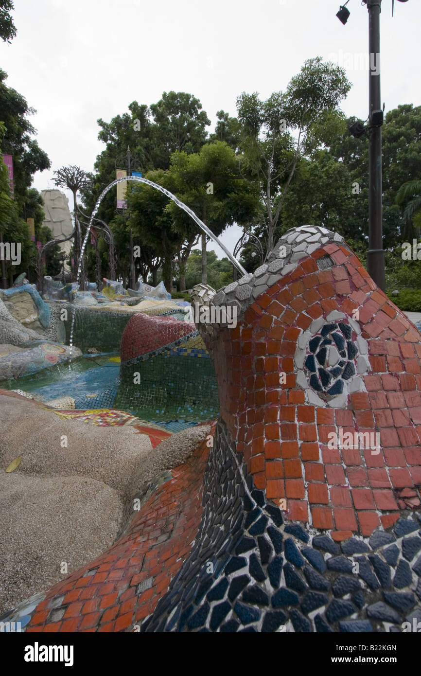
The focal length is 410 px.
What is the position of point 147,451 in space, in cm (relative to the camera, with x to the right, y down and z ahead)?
(-49, 87, 315)

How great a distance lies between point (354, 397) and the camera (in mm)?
1469

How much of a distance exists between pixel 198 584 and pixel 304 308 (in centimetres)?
100

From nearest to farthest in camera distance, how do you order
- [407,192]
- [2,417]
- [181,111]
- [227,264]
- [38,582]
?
[38,582]
[2,417]
[407,192]
[181,111]
[227,264]

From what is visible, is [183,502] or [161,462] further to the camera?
[161,462]

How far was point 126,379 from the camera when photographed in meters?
6.34

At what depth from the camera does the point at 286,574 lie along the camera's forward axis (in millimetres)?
1189

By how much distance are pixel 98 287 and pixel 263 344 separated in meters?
24.6

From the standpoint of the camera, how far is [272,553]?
1.24 meters

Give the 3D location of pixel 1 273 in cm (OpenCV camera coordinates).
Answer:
(-1220, -379, 2386)

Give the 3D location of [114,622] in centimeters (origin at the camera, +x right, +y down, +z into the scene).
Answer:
(-33, 97, 139)

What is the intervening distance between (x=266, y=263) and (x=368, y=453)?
82 cm

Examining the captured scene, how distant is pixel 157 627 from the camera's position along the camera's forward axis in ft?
4.13

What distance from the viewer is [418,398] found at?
1504 millimetres

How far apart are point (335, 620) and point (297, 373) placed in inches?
29.8

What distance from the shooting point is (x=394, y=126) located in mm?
26141

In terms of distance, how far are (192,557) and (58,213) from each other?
62149 millimetres

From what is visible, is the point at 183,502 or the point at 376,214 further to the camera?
the point at 376,214

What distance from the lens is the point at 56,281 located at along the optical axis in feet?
99.0

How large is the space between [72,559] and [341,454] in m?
1.61

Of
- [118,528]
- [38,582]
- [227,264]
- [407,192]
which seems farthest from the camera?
[227,264]

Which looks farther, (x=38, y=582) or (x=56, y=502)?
(x=56, y=502)

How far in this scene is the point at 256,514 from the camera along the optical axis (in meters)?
1.34
